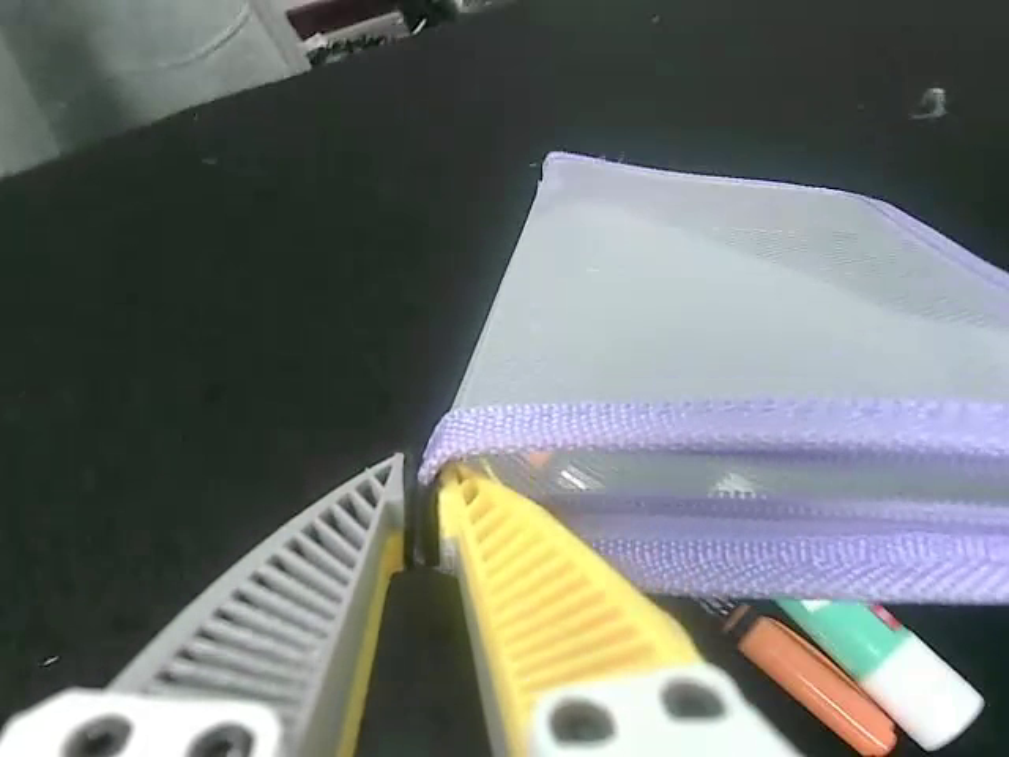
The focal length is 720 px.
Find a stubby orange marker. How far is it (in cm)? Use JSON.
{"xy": [803, 686], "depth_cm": 19.4}
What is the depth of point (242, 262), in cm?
30.5
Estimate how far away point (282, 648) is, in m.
0.087
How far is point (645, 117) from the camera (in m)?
0.343
